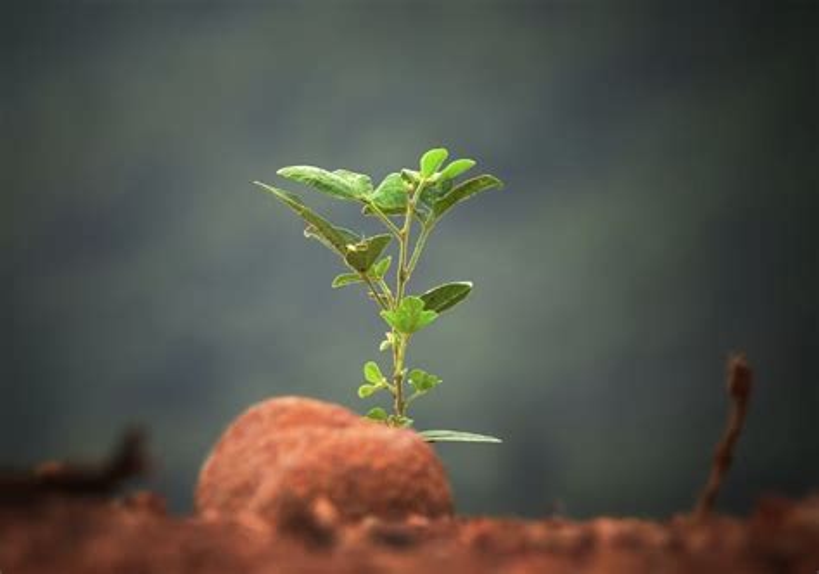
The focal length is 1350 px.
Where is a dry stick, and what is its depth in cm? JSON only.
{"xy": [728, 434], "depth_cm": 29.4}
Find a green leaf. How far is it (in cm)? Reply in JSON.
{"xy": [313, 220], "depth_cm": 37.2}
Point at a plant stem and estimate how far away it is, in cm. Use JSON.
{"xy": [399, 296], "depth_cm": 37.4}
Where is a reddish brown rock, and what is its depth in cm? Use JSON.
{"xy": [320, 465], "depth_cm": 30.3}
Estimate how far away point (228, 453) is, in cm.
32.7
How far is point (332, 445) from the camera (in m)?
0.31
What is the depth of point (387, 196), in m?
0.38
